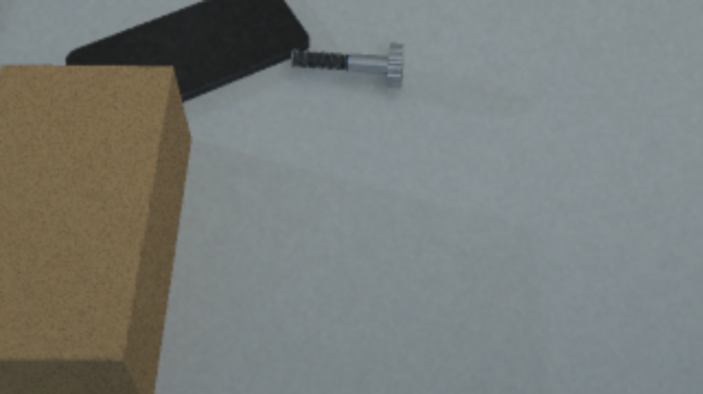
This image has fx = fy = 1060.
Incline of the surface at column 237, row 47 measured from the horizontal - 0°
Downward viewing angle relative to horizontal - 56°
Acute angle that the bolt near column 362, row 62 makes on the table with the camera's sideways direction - 6°
